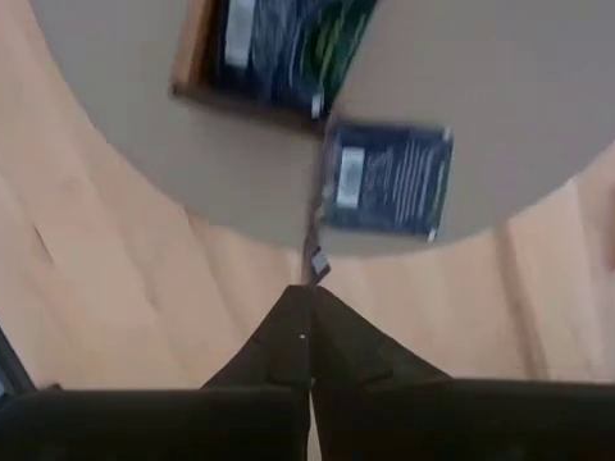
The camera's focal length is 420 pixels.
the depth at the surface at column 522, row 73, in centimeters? 24.5 cm
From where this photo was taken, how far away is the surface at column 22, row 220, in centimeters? 23.9 cm
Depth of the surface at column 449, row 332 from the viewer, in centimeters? 28.4 cm
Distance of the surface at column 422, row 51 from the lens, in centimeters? 23.7 cm
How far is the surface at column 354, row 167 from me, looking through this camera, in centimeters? 24.2 cm
